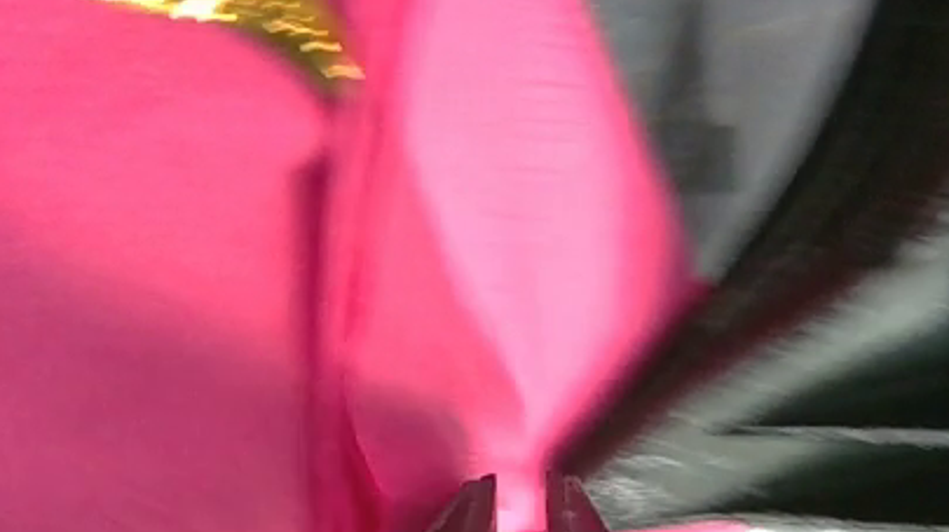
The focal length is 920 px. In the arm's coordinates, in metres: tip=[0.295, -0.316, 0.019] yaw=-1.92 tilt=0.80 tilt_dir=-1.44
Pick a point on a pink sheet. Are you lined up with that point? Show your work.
Pink sheet: pixel (179, 331)
Spot straight below the gripper: (481, 473)
Gap right in the image ≈ -0.044 m
Gap up in the image ≈ 0.042 m
Image right, in the arm's axes = (cos(yaw), sin(yaw)) = (cos(-1.92), sin(-1.92)) = (-0.342, -0.940)
Image up, in the arm's axes = (-sin(yaw), cos(yaw)) = (0.940, -0.342)
Move = gap right × image right + gap up × image up = -0.044 × (-0.342, -0.940) + 0.042 × (0.940, -0.342) = (0.055, 0.027) m
Target = tip + move = (0.295, -0.316) + (0.055, 0.027) = (0.350, -0.289) m
Length of the move = √(0.055² + 0.027²) = 0.061 m
Lined up (within 0.02 m)? 0.061 ≥ 0.02, so no
